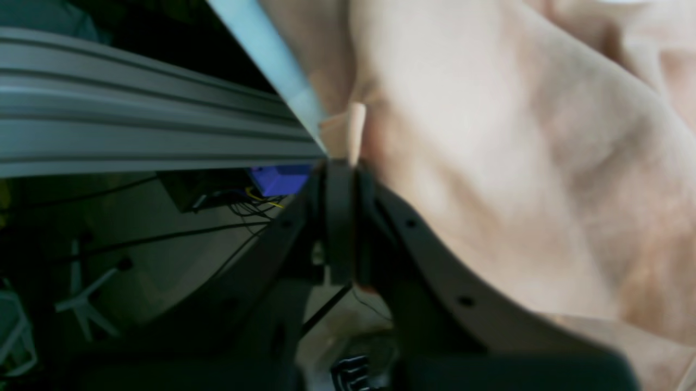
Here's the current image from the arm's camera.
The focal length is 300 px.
* **point 332,205 depth (from camera) (cm):** 9.2
* **point 631,186 depth (from camera) (cm):** 13.6
* **point 12,132 depth (from camera) (cm):** 15.0
* **point 530,81 depth (from camera) (cm):** 14.5
* **point 285,246 depth (from camera) (cm):** 7.5
